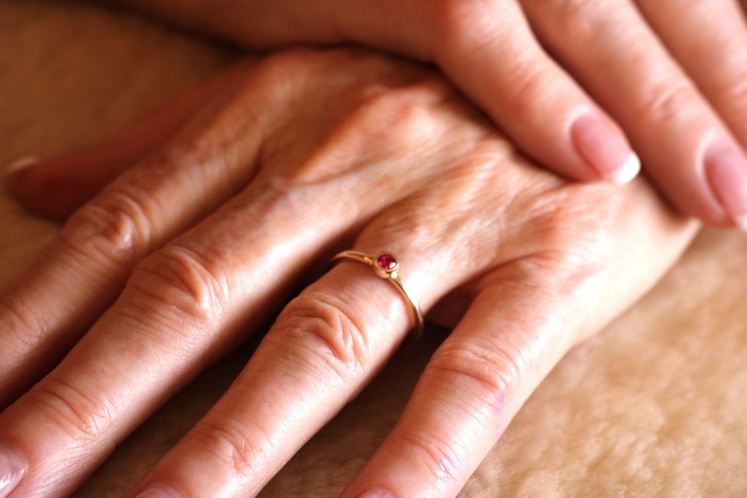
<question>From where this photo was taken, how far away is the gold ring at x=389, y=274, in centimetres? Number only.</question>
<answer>21</answer>
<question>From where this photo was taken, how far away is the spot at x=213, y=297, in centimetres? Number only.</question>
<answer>21</answer>
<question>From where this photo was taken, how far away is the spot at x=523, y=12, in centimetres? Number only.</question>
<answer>25</answer>
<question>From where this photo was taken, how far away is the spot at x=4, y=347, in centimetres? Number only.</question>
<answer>21</answer>
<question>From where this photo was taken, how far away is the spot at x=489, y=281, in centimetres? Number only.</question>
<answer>22</answer>
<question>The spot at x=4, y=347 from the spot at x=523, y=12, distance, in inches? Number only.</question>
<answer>5</answer>
